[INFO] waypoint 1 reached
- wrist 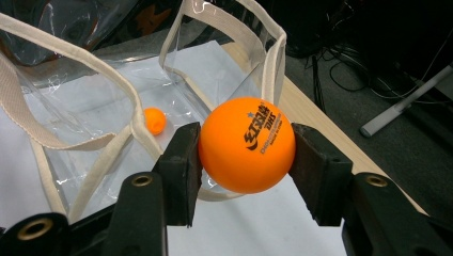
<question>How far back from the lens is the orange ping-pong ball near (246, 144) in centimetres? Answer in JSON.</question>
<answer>{"answer_cm": 8.0}</answer>
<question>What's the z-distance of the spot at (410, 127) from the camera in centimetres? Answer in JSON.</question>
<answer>{"answer_cm": 137.1}</answer>
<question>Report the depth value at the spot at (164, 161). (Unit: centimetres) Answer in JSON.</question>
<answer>{"answer_cm": 7.0}</answer>
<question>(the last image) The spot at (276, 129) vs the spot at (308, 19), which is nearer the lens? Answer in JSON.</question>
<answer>{"answer": "spot at (276, 129)"}</answer>
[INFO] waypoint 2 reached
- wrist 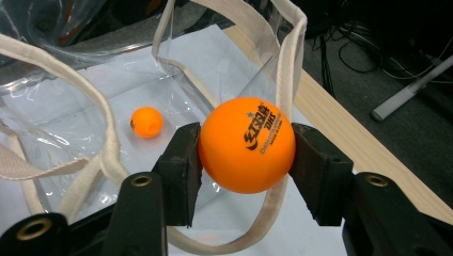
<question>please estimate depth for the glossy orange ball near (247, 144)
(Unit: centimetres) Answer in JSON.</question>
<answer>{"answer_cm": 8.0}</answer>
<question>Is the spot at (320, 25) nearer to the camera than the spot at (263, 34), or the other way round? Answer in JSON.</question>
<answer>{"answer": "spot at (263, 34)"}</answer>
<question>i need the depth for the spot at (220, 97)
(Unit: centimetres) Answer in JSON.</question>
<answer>{"answer_cm": 36.0}</answer>
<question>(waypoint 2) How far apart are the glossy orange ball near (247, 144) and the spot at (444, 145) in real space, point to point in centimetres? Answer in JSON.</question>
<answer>{"answer_cm": 158.3}</answer>
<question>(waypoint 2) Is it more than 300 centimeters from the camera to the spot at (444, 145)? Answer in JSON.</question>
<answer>{"answer": false}</answer>
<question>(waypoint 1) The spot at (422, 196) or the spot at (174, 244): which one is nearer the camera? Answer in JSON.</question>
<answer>{"answer": "spot at (174, 244)"}</answer>
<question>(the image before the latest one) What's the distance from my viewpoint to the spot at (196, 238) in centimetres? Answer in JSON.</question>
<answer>{"answer_cm": 28.2}</answer>
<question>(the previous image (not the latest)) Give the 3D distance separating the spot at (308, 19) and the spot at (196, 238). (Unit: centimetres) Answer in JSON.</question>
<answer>{"answer_cm": 154.3}</answer>
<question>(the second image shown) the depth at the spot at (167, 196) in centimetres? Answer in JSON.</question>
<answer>{"answer_cm": 7.3}</answer>
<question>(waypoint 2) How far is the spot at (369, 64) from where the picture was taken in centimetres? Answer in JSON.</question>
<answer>{"answer_cm": 142.5}</answer>
